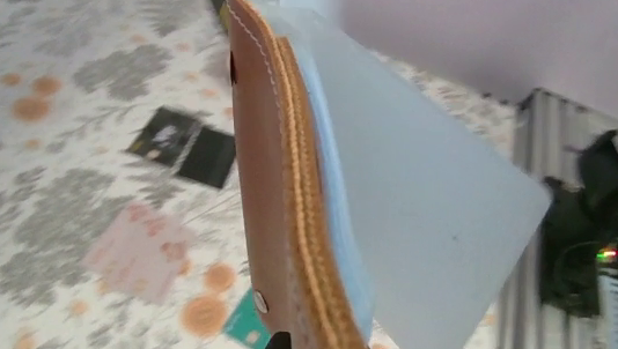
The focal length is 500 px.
Query: How far does the surface at (67,259) lie from the point of view of this shot?
Result: ~17.5 inches
Query: Given the surface at (148,68) and the surface at (574,30), return the one farther from the camera.
Result: the surface at (574,30)
Query: Tell me the distance between the camera and the surface at (29,113).
Result: ~21.2 inches
Query: Give me the depth of the surface at (140,165).
Result: ~20.9 inches
Query: How far does the surface at (29,113) sit from the surface at (2,160)?
Result: ~2.7 inches
Query: Less than 8.8 inches from the camera: is that where the surface at (144,155) is? Write 1 for yes and 0 for no.
Result: 0
Query: How far is the surface at (2,160) from me, looking through this camera?
Result: ~19.5 inches
Query: How long would a straight line from the surface at (144,155) to the surface at (140,165) be?
Result: ~0.6 inches
